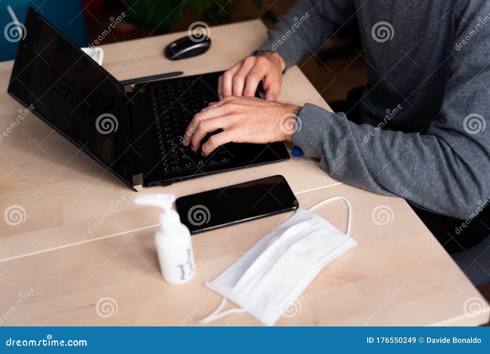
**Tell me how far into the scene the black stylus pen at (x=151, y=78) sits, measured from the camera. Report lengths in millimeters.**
1014

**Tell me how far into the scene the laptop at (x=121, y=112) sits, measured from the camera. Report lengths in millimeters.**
912

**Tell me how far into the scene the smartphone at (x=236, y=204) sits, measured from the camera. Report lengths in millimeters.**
786

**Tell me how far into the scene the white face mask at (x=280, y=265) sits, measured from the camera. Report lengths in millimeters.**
713

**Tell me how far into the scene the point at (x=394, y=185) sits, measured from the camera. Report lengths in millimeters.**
780

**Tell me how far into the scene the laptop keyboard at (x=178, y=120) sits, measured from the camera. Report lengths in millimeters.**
903

